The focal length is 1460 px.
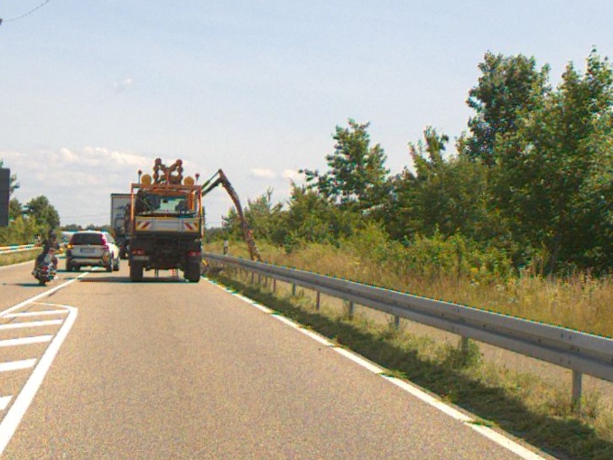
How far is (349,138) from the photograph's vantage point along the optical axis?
69.7m

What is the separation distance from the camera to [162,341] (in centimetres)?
2003

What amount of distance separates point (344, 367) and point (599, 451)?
6741 millimetres

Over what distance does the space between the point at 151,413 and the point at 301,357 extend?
6092 mm

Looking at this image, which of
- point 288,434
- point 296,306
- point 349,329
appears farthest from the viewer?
point 296,306

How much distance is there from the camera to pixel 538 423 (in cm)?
1192

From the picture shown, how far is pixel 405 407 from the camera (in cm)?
1309

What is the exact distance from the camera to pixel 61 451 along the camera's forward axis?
394 inches

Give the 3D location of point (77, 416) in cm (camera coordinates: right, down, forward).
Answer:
(-189, 147, 1195)

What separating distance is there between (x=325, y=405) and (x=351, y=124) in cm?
5650

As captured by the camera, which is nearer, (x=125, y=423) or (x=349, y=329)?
(x=125, y=423)

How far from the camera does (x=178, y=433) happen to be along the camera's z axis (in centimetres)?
1108

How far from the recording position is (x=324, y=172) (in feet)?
227

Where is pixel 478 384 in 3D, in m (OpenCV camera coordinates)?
(1.64, 1.41, 14.32)

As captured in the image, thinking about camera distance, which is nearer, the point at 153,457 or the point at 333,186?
the point at 153,457

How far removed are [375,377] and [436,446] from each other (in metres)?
5.00

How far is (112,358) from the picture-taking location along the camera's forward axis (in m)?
17.4

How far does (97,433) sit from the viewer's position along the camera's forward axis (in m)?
11.0

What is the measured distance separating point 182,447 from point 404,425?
7.17 ft

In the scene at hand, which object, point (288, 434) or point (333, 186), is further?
point (333, 186)

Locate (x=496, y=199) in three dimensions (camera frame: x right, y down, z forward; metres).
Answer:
(5.63, -0.89, 44.88)

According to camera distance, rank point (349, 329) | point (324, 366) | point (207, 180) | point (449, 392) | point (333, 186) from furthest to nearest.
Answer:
point (333, 186) > point (207, 180) > point (349, 329) > point (324, 366) > point (449, 392)

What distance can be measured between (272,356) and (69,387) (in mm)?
4327
